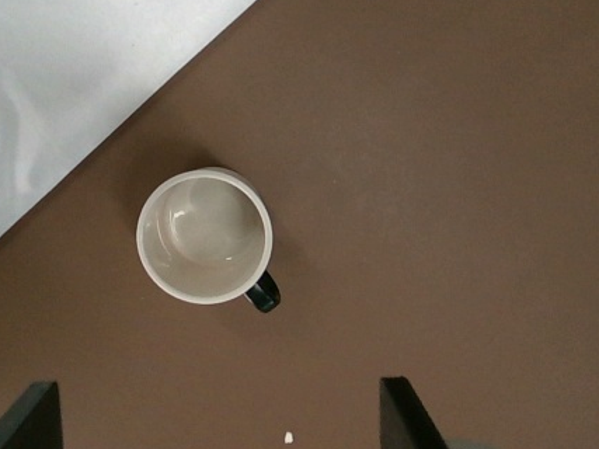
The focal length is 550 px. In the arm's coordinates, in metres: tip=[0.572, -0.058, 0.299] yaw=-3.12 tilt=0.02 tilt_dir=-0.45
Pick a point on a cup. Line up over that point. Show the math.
Cup: pixel (205, 229)
Going straight down, the gripper lands at: (246, 220)
Error right in the picture ≈ -0.035 m
Error up in the picture ≈ -0.007 m
Picture right, in the arm's axes = (cos(yaw), sin(yaw)) = (cos(-3.12), sin(-3.12)) = (-1.000, -0.022)
Picture up, in the arm's axes = (-sin(yaw), cos(yaw)) = (0.022, -1.000)
Move = error right * picture right + error up * picture up = -0.035 * (-1.000, -0.022) + (-0.007) * (0.022, -1.000) = (0.035, 0.008) m
New position = tip + move = (0.572, -0.058) + (0.035, 0.008) = (0.607, -0.050) m
Length of the move = sqrt(0.035^2 + 0.008^2) = 0.036 m
Lined up before the move (within 0.02 m)? 0.036 >= 0.02, so no
